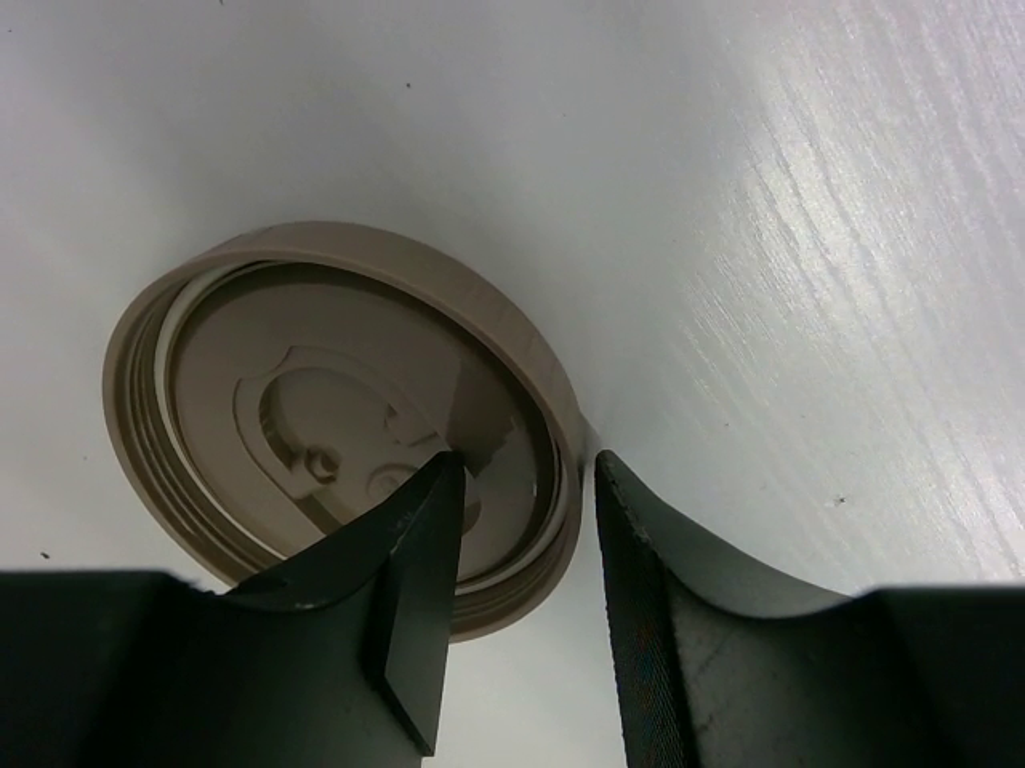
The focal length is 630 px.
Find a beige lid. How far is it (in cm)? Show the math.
Location: (290, 372)
Edges: (108, 358), (579, 473)
Span in pixels = sqrt((579 - 108)^2 + (473 - 358)^2) = 485 px
Real span ≈ 11.4 cm
Distance = focal length * real span / span in pixels = 630 * 11.4 / 485 = 14.8 cm
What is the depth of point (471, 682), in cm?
21.2
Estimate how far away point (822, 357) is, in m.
0.126
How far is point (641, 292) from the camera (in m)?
0.126
